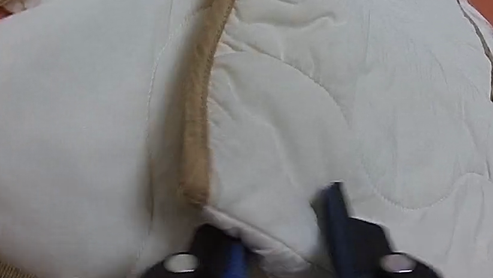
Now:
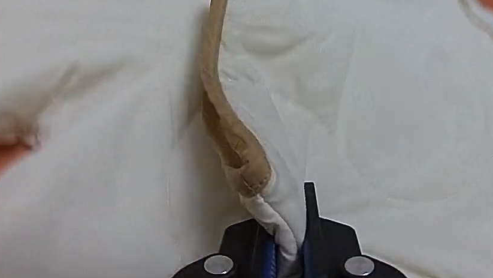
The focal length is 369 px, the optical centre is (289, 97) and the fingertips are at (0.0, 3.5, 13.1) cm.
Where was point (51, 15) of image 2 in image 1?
out of view
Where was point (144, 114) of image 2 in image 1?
[144, 3]
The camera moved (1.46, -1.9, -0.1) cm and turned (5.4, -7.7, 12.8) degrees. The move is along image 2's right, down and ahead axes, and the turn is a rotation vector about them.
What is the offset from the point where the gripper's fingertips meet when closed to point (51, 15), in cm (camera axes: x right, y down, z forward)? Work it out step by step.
In image 1: out of view, so can't triangulate
Depth ≈ 13.6 cm
Right of the camera ≈ -10.6 cm
Down from the camera ≈ -3.6 cm
Offset = (right, down, depth) - fingertips = (-10.6, -3.6, 13.6) - (0.0, 3.5, 13.1) = (-10.6, -7.1, 0.5) cm
Between the fingers? no
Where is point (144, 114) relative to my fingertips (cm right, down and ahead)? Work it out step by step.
In image 1: (144, 3)
Lens distortion: too large to triangulate
Depth ≈ 13.4 cm
Right of the camera ≈ -5.6 cm
Down from the camera ≈ 0.7 cm
Offset = (right, down, depth) - fingertips = (-5.6, 0.7, 13.4) - (0.0, 3.5, 13.1) = (-5.6, -2.8, 0.3) cm
Between the fingers? no
